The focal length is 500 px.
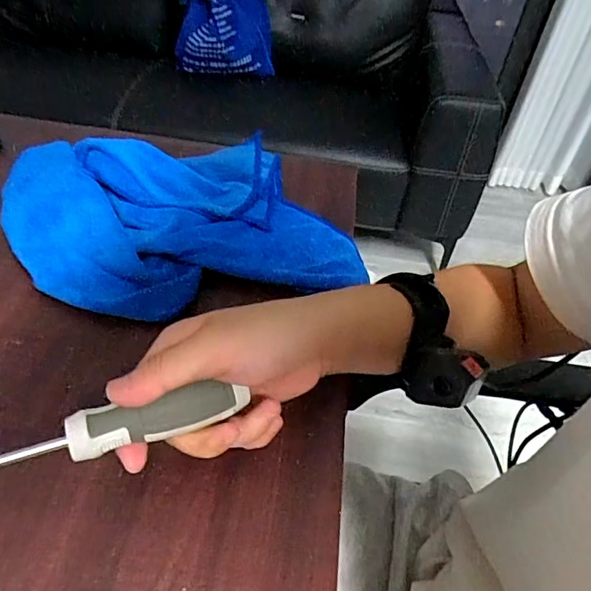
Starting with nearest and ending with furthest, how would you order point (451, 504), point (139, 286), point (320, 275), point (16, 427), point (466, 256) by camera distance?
1. point (16, 427)
2. point (139, 286)
3. point (320, 275)
4. point (451, 504)
5. point (466, 256)

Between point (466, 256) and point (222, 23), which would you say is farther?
point (466, 256)

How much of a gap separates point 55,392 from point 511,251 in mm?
1801

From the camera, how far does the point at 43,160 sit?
417 mm

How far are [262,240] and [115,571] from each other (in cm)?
25.1

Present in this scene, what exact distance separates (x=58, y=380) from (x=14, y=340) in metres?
0.047

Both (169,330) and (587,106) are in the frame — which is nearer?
(169,330)

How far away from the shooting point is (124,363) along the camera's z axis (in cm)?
32.7

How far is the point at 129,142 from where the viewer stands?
17.46 inches

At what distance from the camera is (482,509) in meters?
0.410

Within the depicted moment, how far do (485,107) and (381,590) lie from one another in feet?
3.717

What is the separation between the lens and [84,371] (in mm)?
322

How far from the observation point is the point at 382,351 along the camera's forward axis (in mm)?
308

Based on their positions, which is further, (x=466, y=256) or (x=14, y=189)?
(x=466, y=256)

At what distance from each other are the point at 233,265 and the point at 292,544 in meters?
0.203

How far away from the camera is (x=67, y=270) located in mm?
365

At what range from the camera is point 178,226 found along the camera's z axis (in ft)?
1.294

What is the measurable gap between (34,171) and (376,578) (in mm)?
445

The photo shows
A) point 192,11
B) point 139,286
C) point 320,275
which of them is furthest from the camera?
point 192,11

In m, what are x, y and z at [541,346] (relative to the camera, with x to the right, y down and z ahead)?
(0.197, 0.040, 0.403)

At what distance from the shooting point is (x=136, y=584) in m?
0.240

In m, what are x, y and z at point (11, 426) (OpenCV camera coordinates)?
(-0.167, 0.076, 0.294)

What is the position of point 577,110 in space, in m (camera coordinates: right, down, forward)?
(1.063, -0.701, 1.877)
